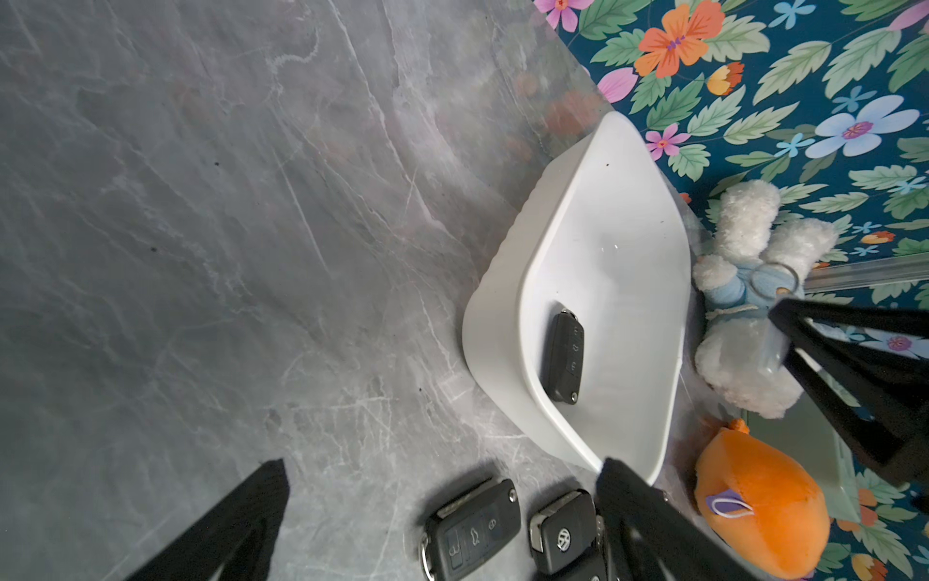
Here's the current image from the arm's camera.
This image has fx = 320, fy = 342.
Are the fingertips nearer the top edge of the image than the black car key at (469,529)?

Yes.

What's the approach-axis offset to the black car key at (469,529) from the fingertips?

1.6 inches in the pointing direction.

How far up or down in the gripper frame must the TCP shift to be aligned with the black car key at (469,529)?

It's 4.0 inches down.

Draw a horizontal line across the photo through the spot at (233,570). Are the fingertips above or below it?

The fingertips appear above the spot at (233,570) in the photo.

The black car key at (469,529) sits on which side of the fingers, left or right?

That's right.

